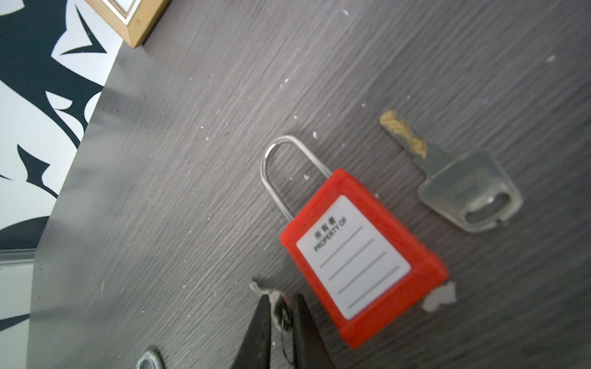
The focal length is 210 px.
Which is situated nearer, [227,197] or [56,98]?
[227,197]

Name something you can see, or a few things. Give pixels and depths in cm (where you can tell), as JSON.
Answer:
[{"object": "red padlock", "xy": [361, 261], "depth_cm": 7.0}, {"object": "small silver key", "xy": [271, 295]}]

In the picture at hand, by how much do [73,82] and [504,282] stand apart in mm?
609

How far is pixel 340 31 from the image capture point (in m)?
0.109

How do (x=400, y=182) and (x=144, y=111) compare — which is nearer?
(x=400, y=182)

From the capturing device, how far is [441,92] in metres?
0.080

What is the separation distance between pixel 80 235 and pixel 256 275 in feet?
1.263

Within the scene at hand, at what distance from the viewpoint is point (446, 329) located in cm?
7.0

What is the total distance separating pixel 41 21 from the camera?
0.328 metres

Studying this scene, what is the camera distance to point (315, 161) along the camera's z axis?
0.102 metres

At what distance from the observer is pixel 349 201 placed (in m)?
0.075

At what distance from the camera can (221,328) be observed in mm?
128

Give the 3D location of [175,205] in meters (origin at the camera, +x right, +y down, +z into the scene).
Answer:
(-0.092, 0.015, 0.180)

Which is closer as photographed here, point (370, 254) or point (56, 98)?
point (370, 254)

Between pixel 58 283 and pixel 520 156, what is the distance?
1.963 ft

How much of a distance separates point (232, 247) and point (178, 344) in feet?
0.279

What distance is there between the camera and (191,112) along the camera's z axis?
0.186 meters

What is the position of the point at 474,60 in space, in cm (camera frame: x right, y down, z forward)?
(7.0, -4.3, 7.5)
